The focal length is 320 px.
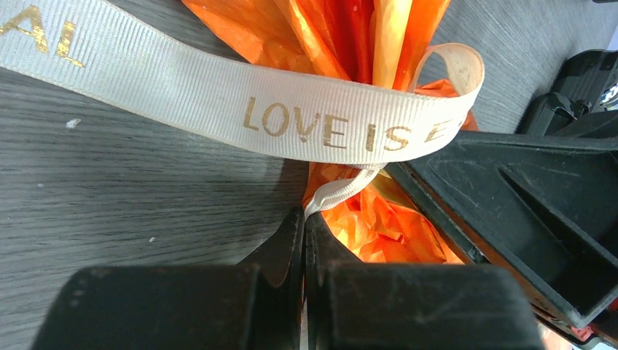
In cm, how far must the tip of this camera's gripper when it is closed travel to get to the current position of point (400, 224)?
5.0

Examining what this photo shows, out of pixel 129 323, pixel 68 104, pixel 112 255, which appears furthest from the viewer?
pixel 112 255

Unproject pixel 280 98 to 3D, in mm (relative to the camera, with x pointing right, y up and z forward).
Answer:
(-9, 24, 97)

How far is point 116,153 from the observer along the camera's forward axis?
9.4 centimetres

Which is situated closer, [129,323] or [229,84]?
[129,323]

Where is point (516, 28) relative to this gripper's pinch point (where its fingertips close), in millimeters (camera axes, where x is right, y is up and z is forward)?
(184, 147, 122)

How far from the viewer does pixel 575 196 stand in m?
0.111

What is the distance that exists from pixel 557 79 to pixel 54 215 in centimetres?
54.0

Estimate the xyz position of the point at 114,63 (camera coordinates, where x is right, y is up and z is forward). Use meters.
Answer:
(-0.054, 0.031, 0.086)

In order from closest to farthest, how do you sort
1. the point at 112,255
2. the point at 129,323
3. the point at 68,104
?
the point at 129,323
the point at 68,104
the point at 112,255

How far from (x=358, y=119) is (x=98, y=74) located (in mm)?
73

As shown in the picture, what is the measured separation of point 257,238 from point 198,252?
2.8 cm

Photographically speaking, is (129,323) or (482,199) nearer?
(129,323)

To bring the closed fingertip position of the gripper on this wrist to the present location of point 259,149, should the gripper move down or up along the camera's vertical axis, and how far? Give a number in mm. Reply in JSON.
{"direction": "up", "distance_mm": 27}

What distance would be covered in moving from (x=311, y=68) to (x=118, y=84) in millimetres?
63

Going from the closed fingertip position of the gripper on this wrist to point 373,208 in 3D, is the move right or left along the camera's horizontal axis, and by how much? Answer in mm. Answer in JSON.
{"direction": "right", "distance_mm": 35}

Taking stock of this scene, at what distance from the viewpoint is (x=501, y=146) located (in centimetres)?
11.0

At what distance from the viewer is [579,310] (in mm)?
98

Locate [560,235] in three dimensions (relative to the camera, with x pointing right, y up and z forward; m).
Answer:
(0.088, -0.021, 0.108)

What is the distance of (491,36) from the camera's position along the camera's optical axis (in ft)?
0.797

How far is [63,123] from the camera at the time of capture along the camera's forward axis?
83 millimetres

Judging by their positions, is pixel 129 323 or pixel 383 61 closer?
pixel 129 323

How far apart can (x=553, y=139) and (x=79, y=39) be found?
0.148 metres

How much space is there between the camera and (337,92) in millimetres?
92

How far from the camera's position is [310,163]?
15.0 centimetres

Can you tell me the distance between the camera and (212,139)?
114 millimetres

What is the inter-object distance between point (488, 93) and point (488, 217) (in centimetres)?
21.0
